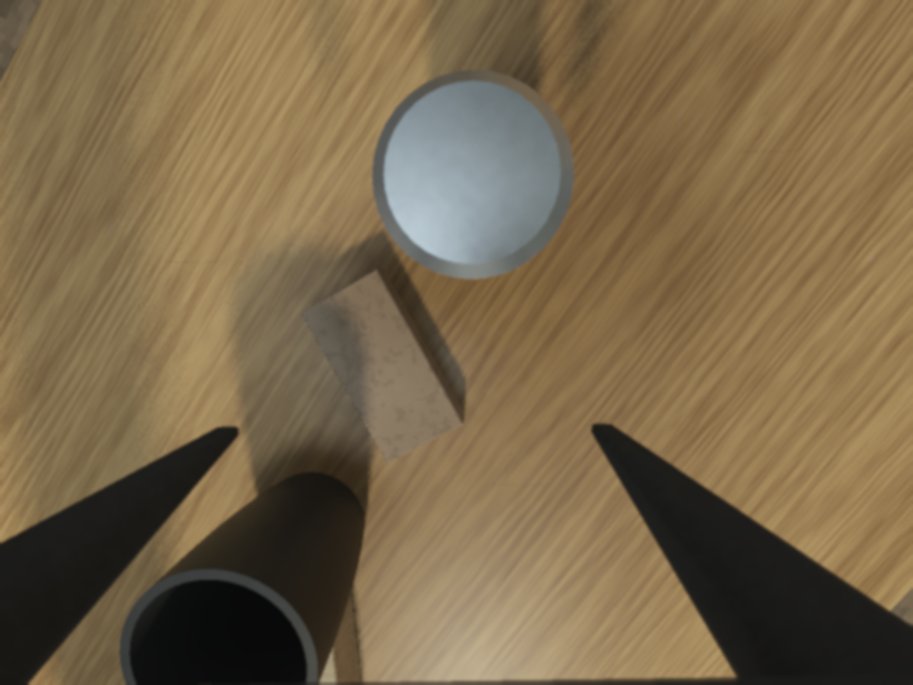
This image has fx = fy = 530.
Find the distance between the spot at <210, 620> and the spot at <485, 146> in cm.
23.4
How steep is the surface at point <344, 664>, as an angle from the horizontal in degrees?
90
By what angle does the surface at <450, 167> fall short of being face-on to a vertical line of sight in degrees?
0
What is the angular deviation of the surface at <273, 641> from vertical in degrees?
3
